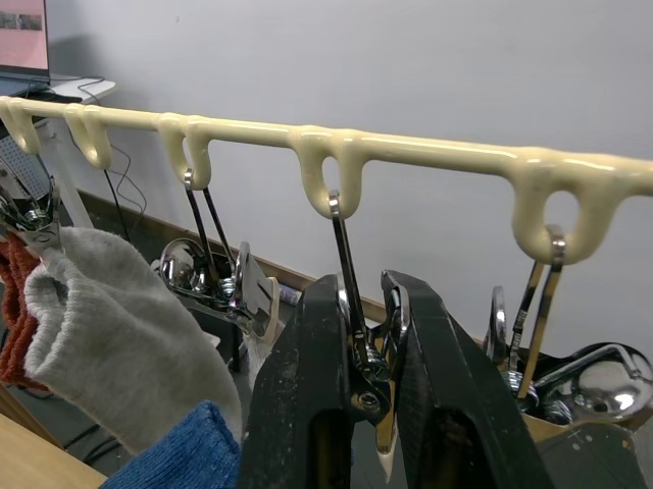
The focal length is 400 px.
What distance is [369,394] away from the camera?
0.083m

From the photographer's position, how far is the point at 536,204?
3.39 inches

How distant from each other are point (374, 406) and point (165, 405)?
0.149 m

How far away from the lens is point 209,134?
0.116 meters

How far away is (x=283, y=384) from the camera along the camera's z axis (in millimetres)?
64

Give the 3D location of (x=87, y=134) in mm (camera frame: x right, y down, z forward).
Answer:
(-95, -43, 155)

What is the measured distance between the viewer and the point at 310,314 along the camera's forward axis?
77 millimetres

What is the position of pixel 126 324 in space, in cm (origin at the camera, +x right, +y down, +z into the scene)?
(-8.9, 3.6, 17.3)

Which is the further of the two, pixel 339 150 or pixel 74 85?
pixel 74 85

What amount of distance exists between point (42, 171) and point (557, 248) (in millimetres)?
197

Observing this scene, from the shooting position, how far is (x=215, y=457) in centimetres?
12.8

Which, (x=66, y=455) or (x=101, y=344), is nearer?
(x=101, y=344)

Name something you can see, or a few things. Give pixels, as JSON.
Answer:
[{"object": "metal clip", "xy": [366, 347]}]

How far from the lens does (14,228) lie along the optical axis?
16.2cm

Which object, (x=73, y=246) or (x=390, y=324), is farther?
(x=73, y=246)

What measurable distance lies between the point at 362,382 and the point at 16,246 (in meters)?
0.187

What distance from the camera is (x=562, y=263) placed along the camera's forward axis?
0.300 feet

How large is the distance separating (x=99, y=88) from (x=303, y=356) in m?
1.190
